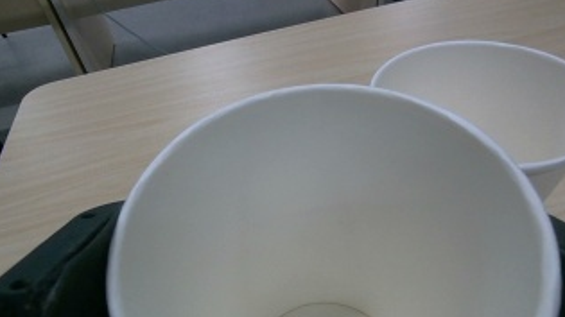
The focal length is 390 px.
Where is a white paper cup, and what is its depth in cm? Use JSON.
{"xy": [300, 203], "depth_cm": 11.6}
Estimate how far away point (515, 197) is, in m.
0.069
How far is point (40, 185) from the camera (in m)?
0.262
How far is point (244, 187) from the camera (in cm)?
10.3
